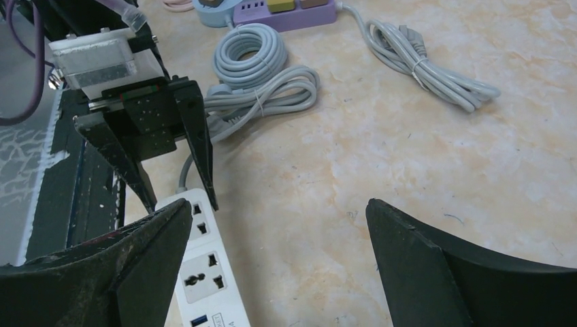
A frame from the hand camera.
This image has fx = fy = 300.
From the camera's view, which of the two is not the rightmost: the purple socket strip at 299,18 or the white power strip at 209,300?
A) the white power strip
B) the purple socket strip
A) the white power strip

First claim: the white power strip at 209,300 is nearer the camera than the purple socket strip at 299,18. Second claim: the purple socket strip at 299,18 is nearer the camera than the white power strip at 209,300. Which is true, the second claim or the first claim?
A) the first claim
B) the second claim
A) the first claim

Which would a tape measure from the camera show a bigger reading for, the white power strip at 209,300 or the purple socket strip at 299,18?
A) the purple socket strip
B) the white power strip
A) the purple socket strip

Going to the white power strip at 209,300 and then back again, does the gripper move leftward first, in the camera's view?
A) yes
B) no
A) yes

